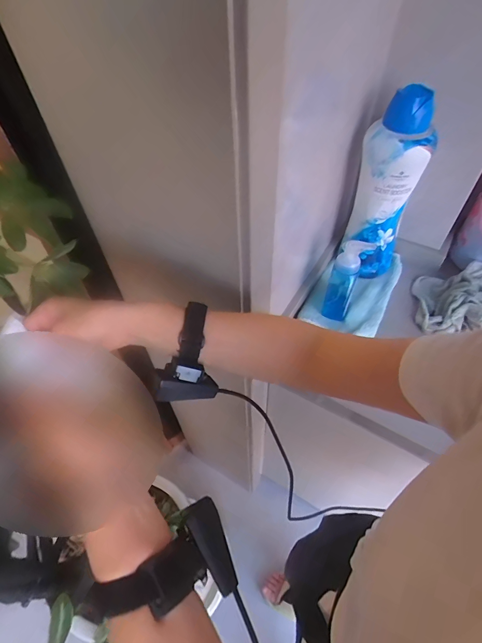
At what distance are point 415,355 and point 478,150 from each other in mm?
643

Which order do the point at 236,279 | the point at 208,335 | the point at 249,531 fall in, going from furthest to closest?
1. the point at 249,531
2. the point at 236,279
3. the point at 208,335

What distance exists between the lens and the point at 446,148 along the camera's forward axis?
2.234 ft

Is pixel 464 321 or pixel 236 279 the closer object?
pixel 236 279

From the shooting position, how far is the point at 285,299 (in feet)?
2.445

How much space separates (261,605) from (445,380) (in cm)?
113.9

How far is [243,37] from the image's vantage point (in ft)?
0.804

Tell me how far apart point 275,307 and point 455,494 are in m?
0.524

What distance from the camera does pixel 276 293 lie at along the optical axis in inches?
28.97

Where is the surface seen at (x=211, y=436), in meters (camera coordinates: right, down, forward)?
(-0.104, 0.411, 1.261)

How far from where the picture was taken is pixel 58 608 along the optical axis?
372 millimetres

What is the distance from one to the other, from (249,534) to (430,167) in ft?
4.029

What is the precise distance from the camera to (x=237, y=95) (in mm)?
275

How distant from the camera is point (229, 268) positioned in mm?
433

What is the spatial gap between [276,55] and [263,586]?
1298 mm

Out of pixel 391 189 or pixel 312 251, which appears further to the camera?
pixel 312 251

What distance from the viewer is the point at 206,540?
29.4cm

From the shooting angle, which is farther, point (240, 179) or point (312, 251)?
point (312, 251)

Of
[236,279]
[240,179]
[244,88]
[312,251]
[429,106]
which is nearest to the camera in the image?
[244,88]

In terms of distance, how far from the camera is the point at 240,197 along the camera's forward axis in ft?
1.135

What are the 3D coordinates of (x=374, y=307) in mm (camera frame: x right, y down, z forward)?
(265, -28, 702)

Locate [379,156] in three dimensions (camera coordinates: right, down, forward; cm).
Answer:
(21.8, -25.9, 55.7)

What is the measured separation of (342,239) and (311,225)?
0.072 meters
